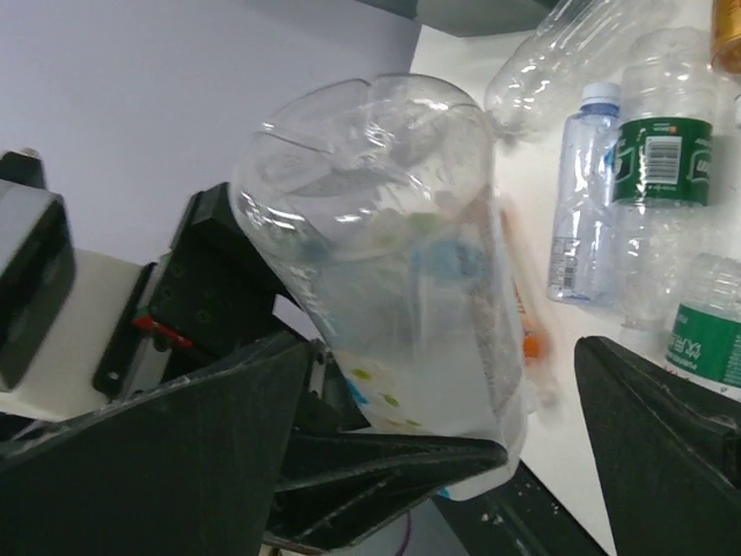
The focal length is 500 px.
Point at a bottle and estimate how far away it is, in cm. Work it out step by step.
Position in the image: (581, 286)
Edges: (580, 304), (588, 86)
Span in pixels = √((588 − 580)² + (304 − 86)²) = 218 px
True span ≈ 17.8 cm
Distance from the camera = focal length × true span / span in pixels = 500 × 17.8 / 218 = 40.8 cm
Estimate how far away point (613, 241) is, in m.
0.38
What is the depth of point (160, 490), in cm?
7.4
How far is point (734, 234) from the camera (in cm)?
34.6
